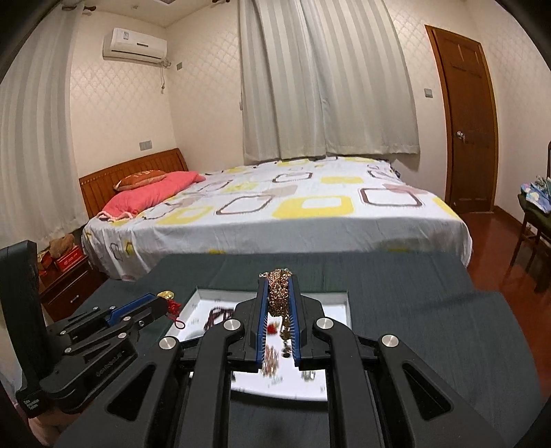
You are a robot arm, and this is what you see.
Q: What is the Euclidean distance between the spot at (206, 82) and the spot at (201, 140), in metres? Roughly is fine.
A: Roughly 0.68 metres
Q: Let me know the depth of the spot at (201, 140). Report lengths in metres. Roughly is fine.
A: Roughly 2.09 metres
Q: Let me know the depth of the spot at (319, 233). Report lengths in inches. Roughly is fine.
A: Roughly 24 inches
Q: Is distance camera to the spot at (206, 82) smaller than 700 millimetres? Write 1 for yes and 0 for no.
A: 0
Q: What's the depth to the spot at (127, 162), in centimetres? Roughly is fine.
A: Roughly 148 centimetres
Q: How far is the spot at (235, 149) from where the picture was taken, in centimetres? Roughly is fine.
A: Roughly 206 centimetres
